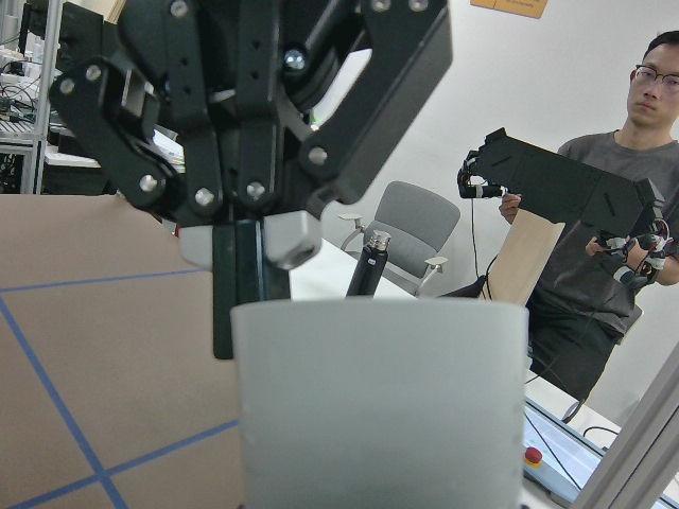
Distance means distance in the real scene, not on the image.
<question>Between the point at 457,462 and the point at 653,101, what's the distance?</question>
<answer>62.5 inches</answer>
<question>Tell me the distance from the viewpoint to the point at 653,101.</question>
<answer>53.7 inches</answer>
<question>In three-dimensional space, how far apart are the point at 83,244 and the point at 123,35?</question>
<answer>36.7 inches</answer>
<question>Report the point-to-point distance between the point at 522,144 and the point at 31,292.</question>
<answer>43.1 inches</answer>
